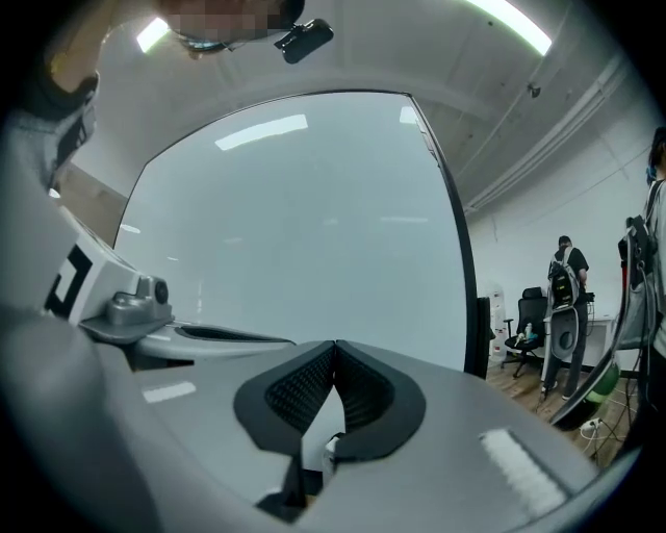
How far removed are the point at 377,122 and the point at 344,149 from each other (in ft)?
0.44

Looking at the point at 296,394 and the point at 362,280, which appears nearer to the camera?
the point at 296,394

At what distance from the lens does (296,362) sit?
7.1 cm

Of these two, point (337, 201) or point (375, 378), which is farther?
point (337, 201)

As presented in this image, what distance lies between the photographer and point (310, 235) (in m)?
0.28

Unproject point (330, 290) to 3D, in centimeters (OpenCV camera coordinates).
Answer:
(-0.8, 4.3, 26.0)

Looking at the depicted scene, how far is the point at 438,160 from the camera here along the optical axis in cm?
28.1

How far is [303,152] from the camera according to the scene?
31.1 centimetres

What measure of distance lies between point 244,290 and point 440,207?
41.1 cm

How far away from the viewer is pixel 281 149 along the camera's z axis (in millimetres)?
319

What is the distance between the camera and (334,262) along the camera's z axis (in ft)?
0.88

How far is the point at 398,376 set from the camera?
59 millimetres

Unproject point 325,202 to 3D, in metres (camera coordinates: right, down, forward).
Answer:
(-0.019, -0.120, 0.288)

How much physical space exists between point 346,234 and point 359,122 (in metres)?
0.31

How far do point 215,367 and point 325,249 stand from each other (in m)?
0.23

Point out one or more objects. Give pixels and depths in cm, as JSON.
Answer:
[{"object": "whiteboard", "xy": [303, 229], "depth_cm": 28.4}]

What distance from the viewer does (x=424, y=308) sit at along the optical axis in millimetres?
236
